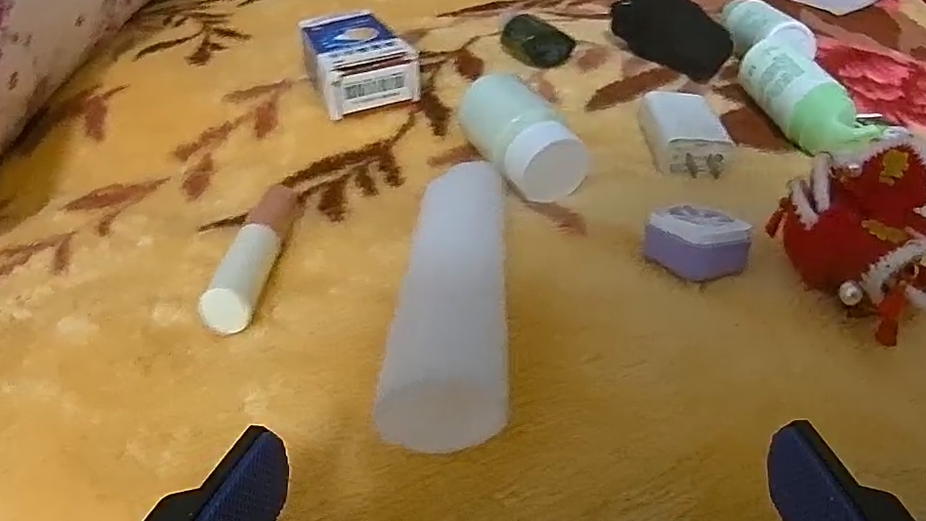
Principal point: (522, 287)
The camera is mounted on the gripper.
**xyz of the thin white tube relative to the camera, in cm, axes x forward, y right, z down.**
(13.4, -2.1, 3.0)

